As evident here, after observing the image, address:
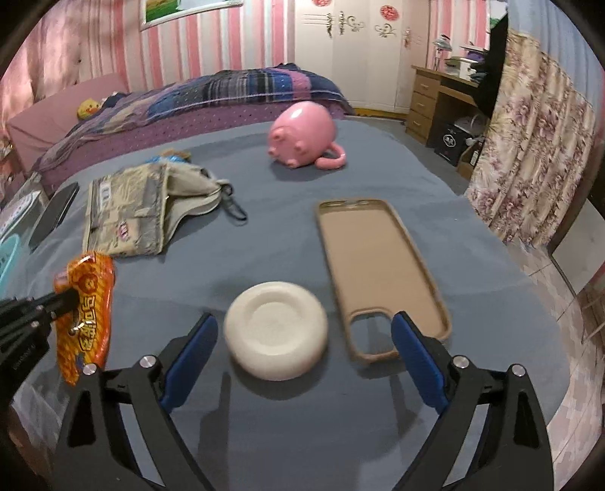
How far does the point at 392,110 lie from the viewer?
2.323 metres

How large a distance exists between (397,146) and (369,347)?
0.344m

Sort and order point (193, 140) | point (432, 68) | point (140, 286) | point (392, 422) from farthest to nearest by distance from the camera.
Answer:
point (432, 68) > point (193, 140) > point (140, 286) > point (392, 422)

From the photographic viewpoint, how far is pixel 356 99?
2.217 meters

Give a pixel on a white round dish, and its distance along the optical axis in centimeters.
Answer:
(276,336), 12.0 centimeters

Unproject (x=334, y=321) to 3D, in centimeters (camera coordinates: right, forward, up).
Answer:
(2.0, 14.4, -4.7)

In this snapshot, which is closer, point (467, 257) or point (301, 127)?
point (467, 257)

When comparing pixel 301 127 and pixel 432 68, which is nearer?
pixel 301 127

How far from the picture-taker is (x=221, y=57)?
79.37 inches

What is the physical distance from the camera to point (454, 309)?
0.143m

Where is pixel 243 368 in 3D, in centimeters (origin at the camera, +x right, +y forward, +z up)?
(-3.5, 12.1, -7.1)

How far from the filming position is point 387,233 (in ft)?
0.645

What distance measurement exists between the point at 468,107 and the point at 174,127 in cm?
225.5

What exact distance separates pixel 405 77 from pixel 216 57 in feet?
7.538

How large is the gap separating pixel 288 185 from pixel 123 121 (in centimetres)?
125.3

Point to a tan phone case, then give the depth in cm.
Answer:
(378, 272), 16.8 cm

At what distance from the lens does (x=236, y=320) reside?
4.95 inches

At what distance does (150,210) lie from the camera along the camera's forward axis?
17.5cm

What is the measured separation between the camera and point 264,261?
177 mm
